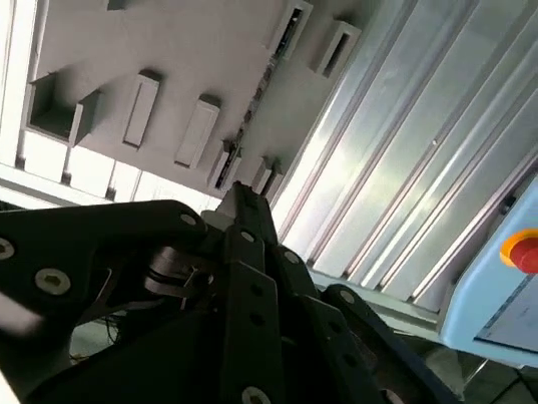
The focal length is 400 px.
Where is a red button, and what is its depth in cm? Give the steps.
Position in the image: (523, 255)
Endpoints: (523, 239), (523, 272)
Size in pixels = 272 − 239 = 33 px
True size ≈ 2.7 cm
Distance = focal length × true size / size in pixels = 400 × 2.7 / 33 = 32.7 cm
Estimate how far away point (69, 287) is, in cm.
7.3
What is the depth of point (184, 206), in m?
0.118
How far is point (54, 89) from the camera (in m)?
0.298
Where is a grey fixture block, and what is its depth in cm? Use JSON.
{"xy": [64, 124], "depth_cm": 29.8}
